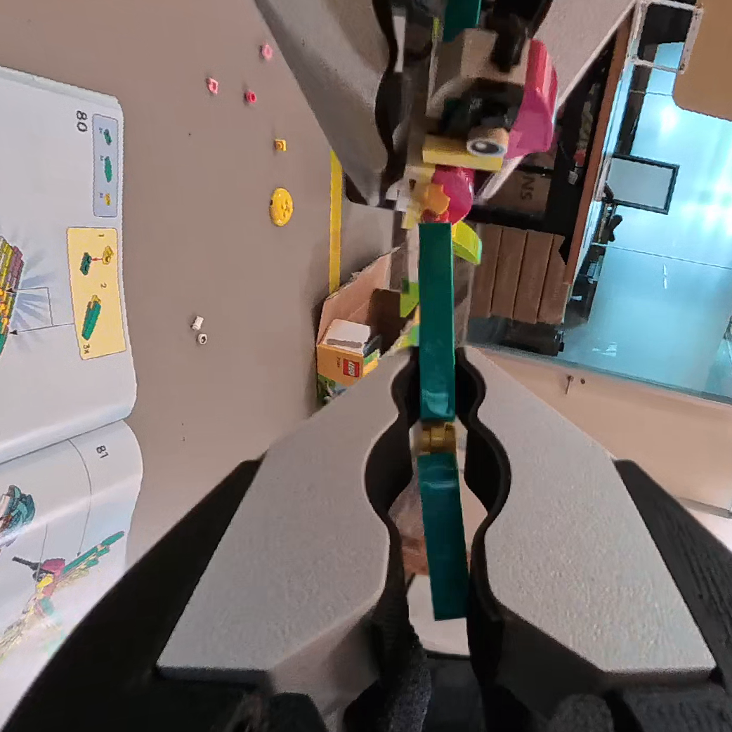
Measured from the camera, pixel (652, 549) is 7.3 centimeters away.
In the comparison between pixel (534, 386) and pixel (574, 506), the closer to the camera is pixel (574, 506).
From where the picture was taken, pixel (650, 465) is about 423.5 centimeters away.
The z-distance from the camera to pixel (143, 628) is 7.1 centimeters.
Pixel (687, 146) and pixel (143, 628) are 406.5 centimeters apart.
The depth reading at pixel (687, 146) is 333.0 centimeters.
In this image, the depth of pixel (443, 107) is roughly 10.8 centimeters.
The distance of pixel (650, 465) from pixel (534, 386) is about 113.2 centimeters.
